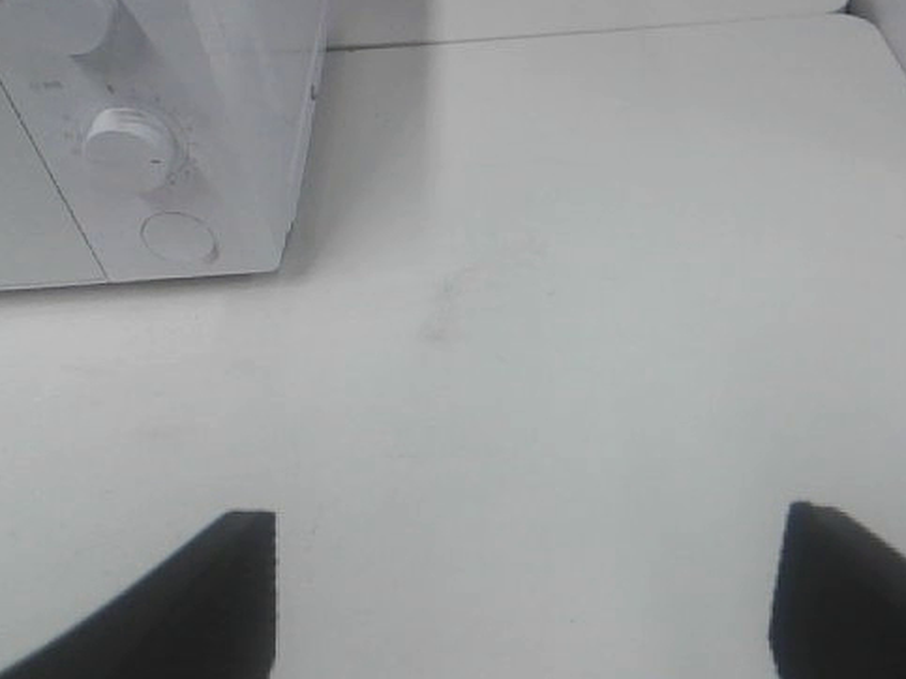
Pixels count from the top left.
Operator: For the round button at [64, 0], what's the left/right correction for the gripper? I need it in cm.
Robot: Left by 17.6 cm
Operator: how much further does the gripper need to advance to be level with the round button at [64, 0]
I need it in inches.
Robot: 11.7 in
